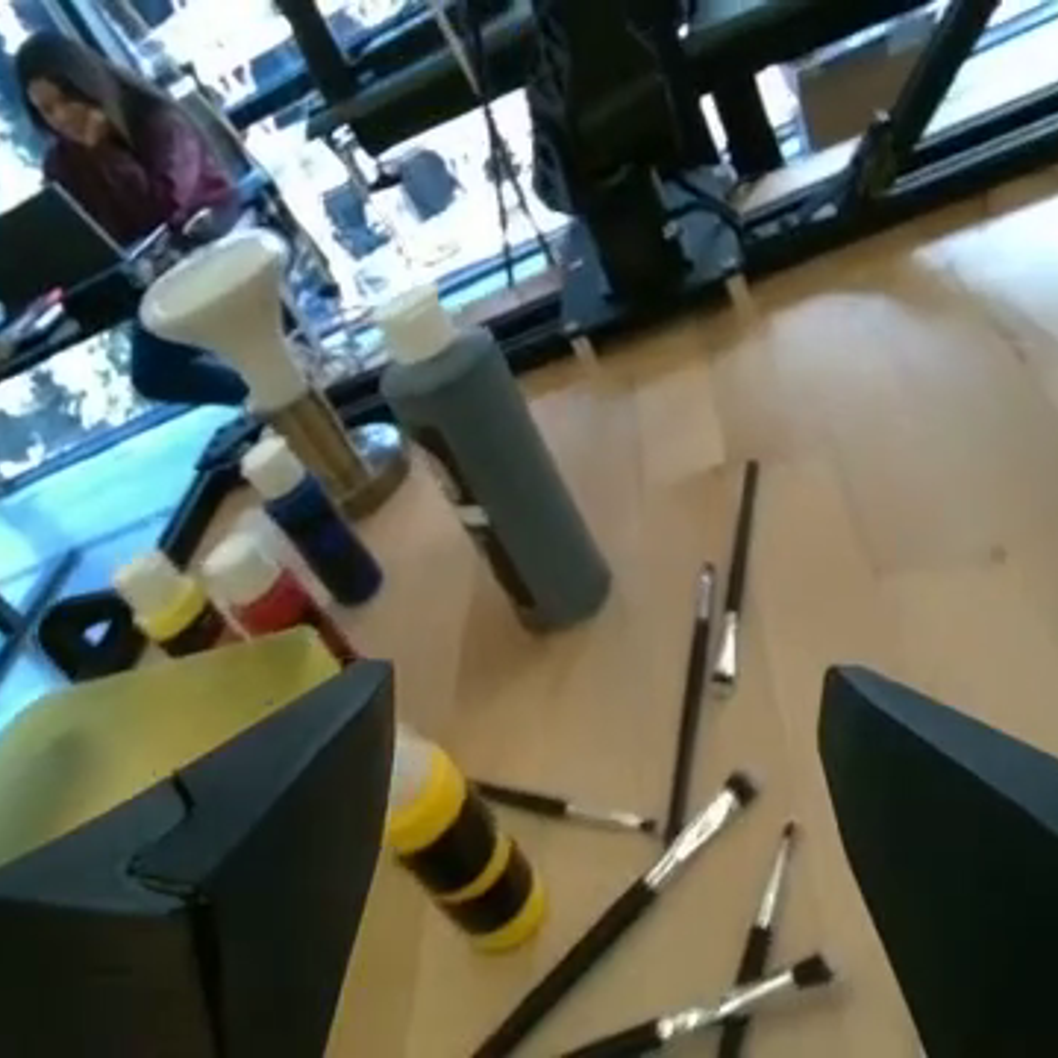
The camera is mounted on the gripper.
Prompt: How long is the tall grey bottle at [445, 383] in actual size?
(1) 32.1 centimetres (2) 16.4 centimetres
Response: (2) 16.4 centimetres

Prompt: Find the true width of the tall grey bottle at [445, 383].
(1) 4.4 centimetres (2) 0.7 centimetres (3) 1.3 centimetres (4) 2.4 centimetres
Response: (1) 4.4 centimetres

